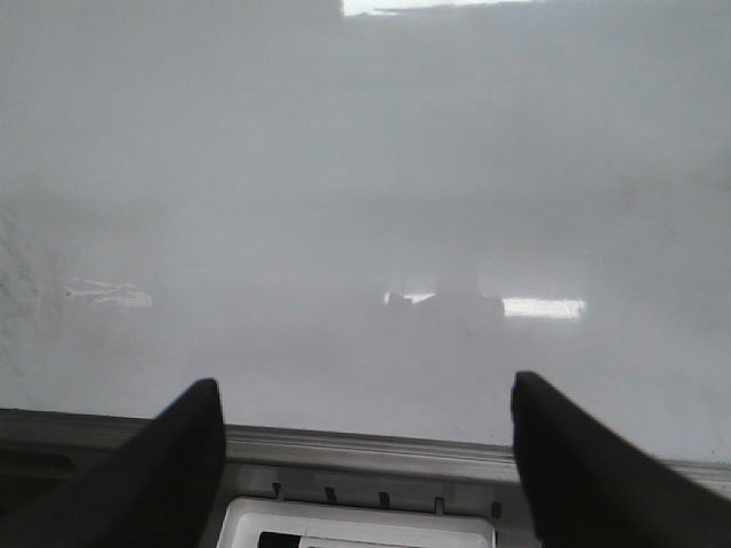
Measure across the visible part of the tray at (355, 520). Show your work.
Physical size ≈ 19.5 cm
Edge pixels: (223, 522), (489, 522)
Size in pixels = 489 - 223 = 266 px
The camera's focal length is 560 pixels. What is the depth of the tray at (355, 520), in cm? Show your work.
Depth = focal length · physical size / size in pixels = 560 · 19.5 / 266 = 41.1 cm
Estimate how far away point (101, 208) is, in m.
0.319
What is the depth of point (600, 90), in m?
0.275
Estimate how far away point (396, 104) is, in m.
0.290
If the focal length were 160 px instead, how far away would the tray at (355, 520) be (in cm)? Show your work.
Depth = focal length · physical size / size in pixels = 160 · 19.5 / 266 = 11.7 cm
